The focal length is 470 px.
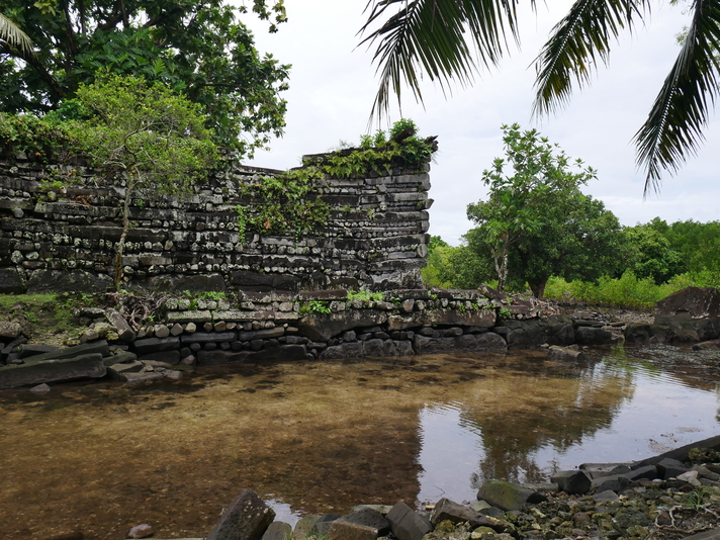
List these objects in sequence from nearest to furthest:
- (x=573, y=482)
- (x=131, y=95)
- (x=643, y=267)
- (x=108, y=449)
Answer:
(x=573, y=482)
(x=108, y=449)
(x=131, y=95)
(x=643, y=267)

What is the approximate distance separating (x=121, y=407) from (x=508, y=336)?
27.2 ft

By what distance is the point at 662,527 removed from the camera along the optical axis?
2.31 m

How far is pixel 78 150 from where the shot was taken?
34.1 feet

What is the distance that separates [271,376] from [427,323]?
4.00 m

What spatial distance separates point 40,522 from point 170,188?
8592mm

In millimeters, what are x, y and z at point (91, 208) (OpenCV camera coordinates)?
(-6032, -1375, 10585)

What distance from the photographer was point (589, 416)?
5.84 meters

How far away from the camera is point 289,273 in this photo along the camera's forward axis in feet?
40.0

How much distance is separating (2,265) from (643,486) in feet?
37.7

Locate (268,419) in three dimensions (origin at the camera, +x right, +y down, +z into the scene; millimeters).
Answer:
(-1048, 1712, 5367)

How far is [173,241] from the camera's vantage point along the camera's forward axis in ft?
37.0

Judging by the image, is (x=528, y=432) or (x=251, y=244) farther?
(x=251, y=244)

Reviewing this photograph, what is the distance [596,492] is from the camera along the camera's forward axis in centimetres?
323

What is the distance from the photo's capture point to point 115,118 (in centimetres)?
937

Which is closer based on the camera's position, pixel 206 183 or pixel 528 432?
pixel 528 432

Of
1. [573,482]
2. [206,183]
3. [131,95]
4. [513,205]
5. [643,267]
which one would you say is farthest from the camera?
[643,267]

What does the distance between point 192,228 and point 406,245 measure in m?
5.45

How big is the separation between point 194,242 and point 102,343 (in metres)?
4.60

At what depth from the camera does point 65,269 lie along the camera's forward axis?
33.7ft

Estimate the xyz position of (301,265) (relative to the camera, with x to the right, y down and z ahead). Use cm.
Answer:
(-152, -12, 1228)

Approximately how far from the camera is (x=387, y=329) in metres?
9.94
